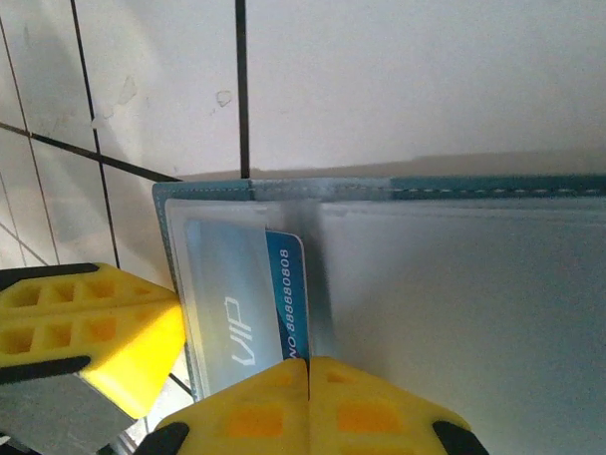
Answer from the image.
Question: How far is it from point 334,172 over to point 121,367, in millimeters? Roughly is fine. Leave out the unit.
Answer: 91

Question: Find the depth of point 217,36. Report lengths in millimeters. Roughly is fine. Leave out the unit.
Answer: 104

Question: Depth reading at the credit card, in millimeters? Roughly is fine. Leave out the unit.
Answer: 97

